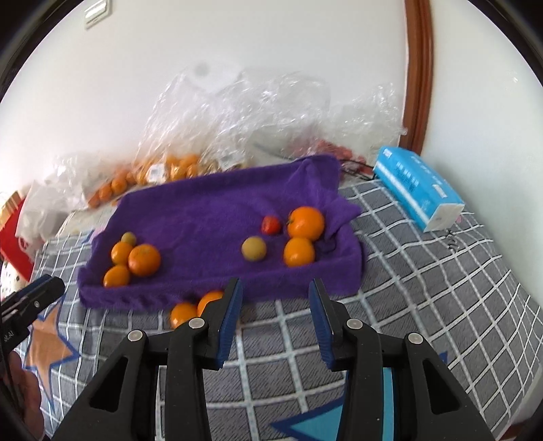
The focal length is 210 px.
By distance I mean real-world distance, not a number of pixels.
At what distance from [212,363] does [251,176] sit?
29.7 cm

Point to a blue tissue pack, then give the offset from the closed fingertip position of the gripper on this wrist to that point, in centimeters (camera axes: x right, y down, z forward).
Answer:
(417, 185), offset (19.8, -10.0, 11.1)

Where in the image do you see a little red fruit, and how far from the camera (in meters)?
[270,225], 0.247 meters

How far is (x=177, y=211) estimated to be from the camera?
30.3 cm

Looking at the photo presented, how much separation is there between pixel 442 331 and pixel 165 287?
276 mm

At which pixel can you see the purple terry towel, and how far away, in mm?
[204, 204], 313 mm

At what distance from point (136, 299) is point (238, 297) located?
0.492 feet

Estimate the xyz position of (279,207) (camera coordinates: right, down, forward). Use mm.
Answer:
(5, -33, 291)

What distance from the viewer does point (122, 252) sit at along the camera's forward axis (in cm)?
21.3

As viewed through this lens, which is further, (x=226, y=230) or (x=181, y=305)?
(x=226, y=230)

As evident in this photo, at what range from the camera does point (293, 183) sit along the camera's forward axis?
31.9cm

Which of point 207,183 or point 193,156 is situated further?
point 193,156

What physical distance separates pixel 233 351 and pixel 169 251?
0.153 m

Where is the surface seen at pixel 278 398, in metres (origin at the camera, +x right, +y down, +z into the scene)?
(0.001, 0.134, 0.127)

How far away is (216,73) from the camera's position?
0.340m

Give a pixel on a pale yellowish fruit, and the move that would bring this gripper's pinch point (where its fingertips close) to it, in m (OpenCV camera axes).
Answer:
[254, 248], offset (-0.024, -0.018, 0.090)

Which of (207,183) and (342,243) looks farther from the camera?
(207,183)

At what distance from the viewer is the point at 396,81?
0.379 m

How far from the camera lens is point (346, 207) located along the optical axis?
0.741ft

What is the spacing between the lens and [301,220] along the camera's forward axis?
22.5cm

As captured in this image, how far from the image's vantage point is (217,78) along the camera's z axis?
0.349 meters
